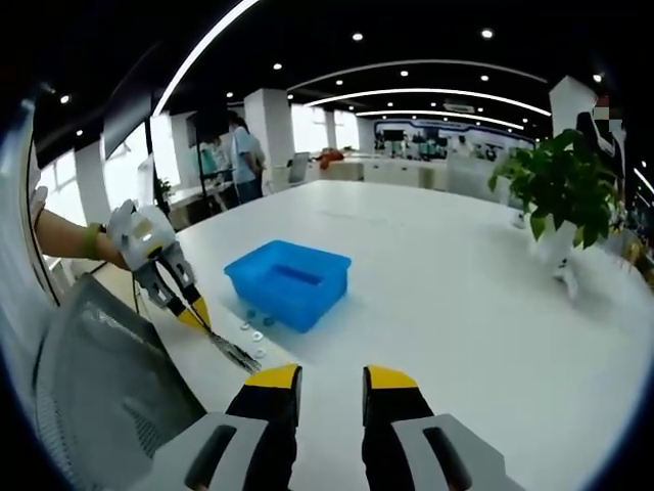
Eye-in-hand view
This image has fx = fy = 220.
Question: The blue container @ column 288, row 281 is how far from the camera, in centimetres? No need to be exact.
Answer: 36 cm

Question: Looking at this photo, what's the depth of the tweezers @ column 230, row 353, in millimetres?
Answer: 234 mm

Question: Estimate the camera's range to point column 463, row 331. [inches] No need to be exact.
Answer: 9 in

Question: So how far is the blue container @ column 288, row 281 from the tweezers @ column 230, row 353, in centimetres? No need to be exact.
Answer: 16 cm

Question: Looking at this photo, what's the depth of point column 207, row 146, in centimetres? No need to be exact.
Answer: 155 cm

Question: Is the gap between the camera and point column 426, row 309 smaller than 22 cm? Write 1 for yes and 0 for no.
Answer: 0

